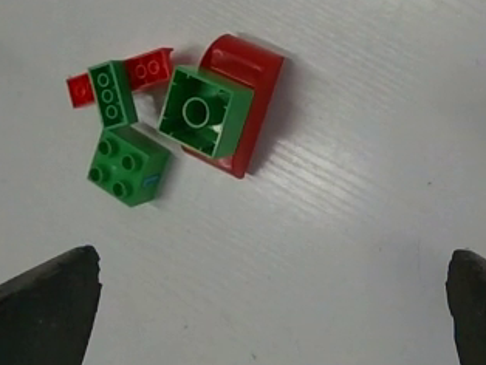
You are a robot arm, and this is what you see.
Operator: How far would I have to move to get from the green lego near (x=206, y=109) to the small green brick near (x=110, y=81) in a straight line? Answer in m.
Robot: 0.057m.
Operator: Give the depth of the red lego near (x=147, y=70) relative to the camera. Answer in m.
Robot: 0.299m.
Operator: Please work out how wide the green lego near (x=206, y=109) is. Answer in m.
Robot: 0.036m.
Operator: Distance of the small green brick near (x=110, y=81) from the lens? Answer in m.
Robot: 0.295m.
